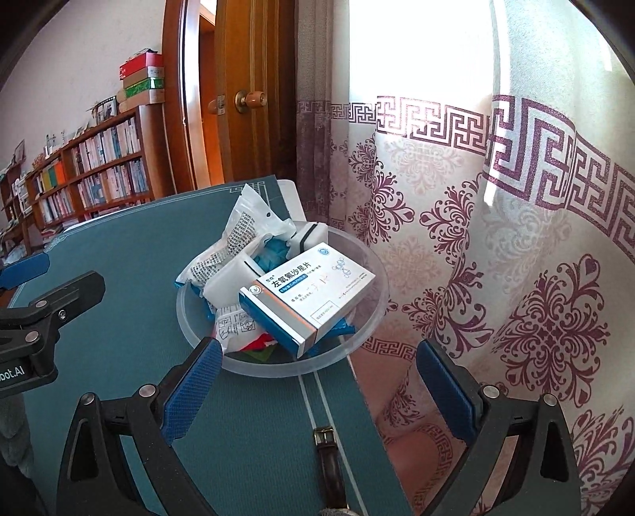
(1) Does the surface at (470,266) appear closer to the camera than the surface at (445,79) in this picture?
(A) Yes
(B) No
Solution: A
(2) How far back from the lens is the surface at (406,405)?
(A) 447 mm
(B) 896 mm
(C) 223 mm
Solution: C
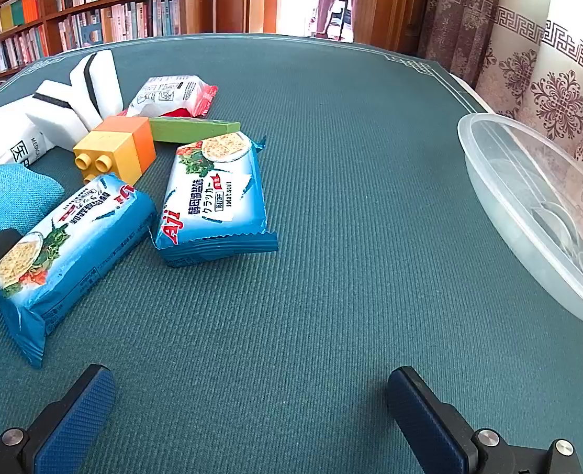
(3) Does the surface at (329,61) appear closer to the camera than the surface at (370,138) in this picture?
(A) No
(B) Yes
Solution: A
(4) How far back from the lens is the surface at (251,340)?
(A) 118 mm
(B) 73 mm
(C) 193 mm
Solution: A
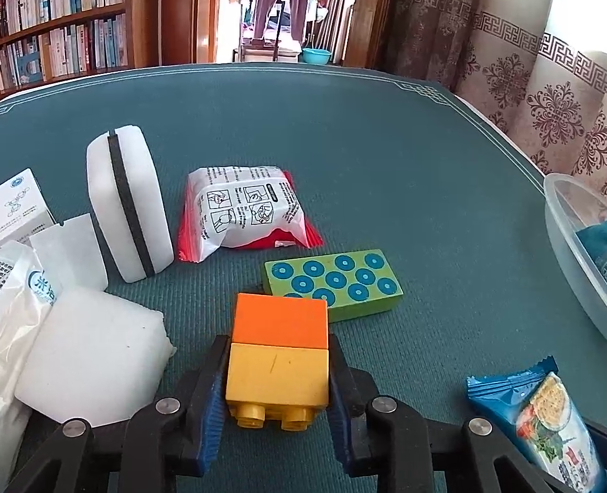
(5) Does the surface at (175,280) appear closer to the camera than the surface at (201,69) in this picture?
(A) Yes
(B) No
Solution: A
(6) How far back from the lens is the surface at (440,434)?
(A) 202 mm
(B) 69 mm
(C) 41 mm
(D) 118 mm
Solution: B
